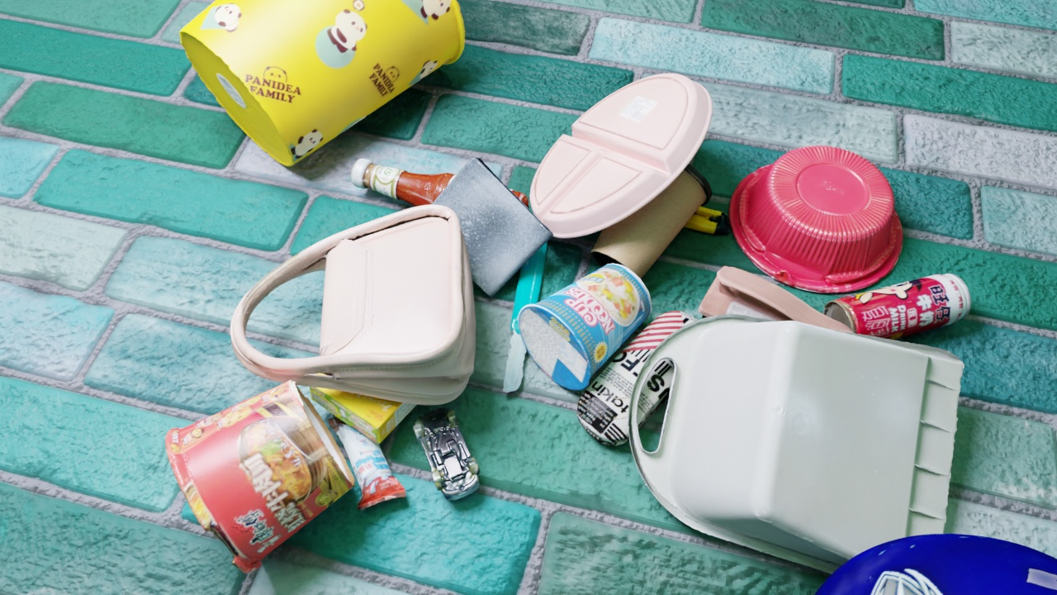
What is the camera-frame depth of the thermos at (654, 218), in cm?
81.4
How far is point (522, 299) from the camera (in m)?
0.800
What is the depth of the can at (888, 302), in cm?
77.1
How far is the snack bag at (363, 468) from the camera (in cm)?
71.1
